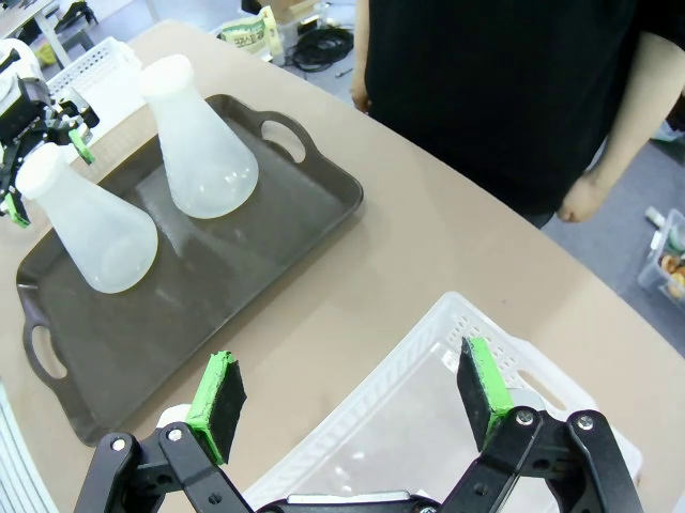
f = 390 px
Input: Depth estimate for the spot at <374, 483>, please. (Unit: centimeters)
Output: about 28.9 centimeters
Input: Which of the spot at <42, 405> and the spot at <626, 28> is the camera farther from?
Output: the spot at <42, 405>
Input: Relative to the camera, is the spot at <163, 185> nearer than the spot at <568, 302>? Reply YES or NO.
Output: NO
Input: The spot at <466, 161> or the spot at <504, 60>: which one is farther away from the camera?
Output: the spot at <466, 161>
